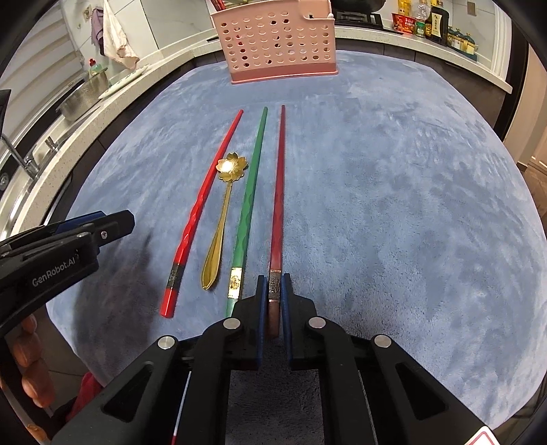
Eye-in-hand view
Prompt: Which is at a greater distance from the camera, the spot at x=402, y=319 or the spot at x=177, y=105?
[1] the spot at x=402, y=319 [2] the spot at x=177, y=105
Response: 2

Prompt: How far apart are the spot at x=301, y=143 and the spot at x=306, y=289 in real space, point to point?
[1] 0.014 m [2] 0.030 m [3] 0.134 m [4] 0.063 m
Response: 3

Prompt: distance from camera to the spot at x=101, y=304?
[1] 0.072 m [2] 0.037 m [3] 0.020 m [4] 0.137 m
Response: 4

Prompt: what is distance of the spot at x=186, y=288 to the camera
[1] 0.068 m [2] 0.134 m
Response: 2

